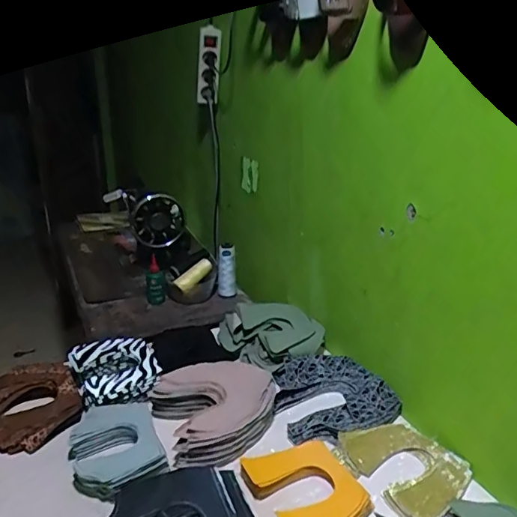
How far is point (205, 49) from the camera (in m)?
1.208
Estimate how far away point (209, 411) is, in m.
0.775
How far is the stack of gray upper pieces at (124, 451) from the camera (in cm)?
72.9
